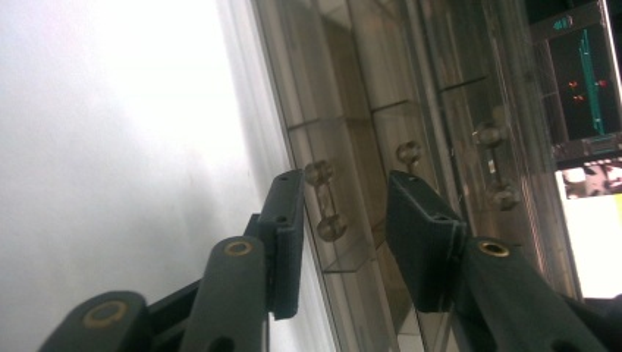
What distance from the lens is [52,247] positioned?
0.232 feet

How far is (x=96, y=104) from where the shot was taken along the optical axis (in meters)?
0.084

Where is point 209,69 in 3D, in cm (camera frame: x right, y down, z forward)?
(-3.8, -4.1, 12.0)

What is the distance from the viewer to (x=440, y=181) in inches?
5.37

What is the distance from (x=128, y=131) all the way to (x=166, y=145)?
0.040 feet

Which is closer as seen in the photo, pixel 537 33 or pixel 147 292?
pixel 147 292

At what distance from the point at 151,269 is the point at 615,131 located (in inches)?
55.46

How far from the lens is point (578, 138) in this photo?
1.075 m

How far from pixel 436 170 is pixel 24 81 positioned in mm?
140

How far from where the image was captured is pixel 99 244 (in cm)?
7.9

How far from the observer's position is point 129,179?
0.289 ft

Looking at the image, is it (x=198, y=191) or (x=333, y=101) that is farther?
(x=333, y=101)

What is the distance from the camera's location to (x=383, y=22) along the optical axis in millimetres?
145

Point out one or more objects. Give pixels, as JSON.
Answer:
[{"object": "small clear barbell-shaped handle", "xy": [327, 201]}]

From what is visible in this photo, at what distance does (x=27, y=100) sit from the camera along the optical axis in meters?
0.071

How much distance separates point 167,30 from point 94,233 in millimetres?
70

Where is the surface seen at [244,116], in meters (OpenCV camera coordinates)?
(-0.027, -0.025, 0.133)

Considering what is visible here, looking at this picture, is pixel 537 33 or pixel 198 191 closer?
pixel 198 191
